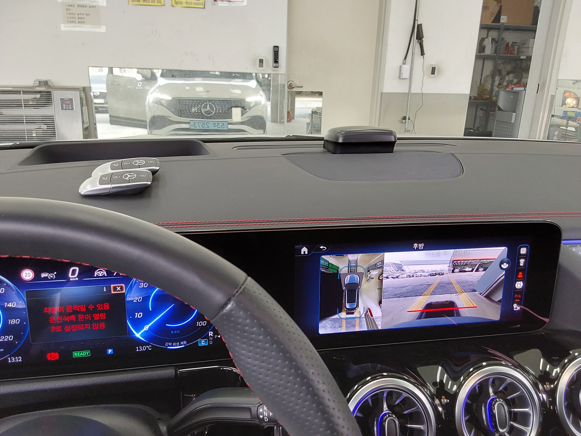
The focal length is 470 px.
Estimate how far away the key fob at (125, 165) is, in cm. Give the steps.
Edges: (96, 168), (160, 165)
Physical span ≈ 7.4 cm
Span in pixels = √((160 - 96)² + (168 - 165)²) = 64 px
Distance = focal length · physical span / span in pixels = 470 · 7.4 / 64 = 54.3 cm
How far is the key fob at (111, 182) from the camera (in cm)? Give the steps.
Edges: (80, 186), (151, 181)
Physical span ≈ 7.8 cm
Span in pixels = √((151 - 80)² + (186 - 181)²) = 71 px
Distance = focal length · physical span / span in pixels = 470 · 7.8 / 71 = 51.6 cm
